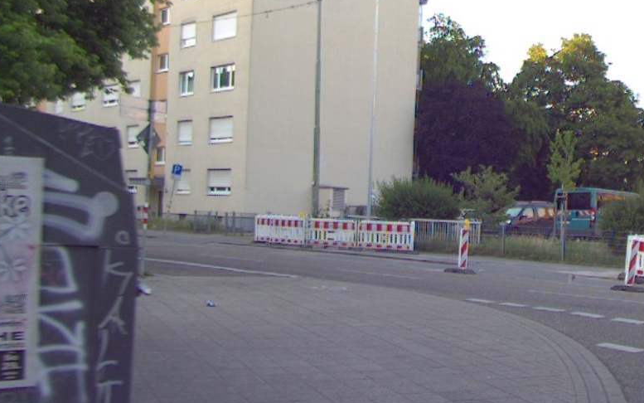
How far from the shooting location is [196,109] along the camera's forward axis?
48.1 meters

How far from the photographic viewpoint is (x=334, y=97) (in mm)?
48129

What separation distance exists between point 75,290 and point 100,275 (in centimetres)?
12

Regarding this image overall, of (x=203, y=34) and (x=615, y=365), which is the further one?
(x=203, y=34)

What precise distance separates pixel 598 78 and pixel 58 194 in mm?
61897

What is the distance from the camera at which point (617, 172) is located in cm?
5537

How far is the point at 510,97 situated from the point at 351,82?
13439mm

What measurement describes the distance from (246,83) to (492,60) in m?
22.5

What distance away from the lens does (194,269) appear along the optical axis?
16.4 metres

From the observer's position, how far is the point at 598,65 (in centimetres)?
6385

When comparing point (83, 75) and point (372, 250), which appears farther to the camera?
point (372, 250)

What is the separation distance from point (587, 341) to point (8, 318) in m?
6.74

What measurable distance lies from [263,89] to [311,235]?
614 inches

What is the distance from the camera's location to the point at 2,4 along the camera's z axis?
1717 cm

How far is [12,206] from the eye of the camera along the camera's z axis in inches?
125

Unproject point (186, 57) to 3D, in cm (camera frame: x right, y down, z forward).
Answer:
(-757, -798, 4919)

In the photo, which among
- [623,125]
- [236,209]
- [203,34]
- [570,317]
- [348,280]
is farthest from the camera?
[623,125]

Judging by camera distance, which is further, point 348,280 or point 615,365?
point 348,280

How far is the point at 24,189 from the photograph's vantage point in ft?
10.6

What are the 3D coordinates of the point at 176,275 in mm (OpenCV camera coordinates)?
(-2374, 1201, 14244)

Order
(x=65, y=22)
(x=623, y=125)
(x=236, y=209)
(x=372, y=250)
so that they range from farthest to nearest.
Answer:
(x=623, y=125), (x=236, y=209), (x=372, y=250), (x=65, y=22)

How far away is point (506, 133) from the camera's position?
51.0m

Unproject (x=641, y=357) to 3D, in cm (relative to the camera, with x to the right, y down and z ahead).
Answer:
(312, 147, 757)
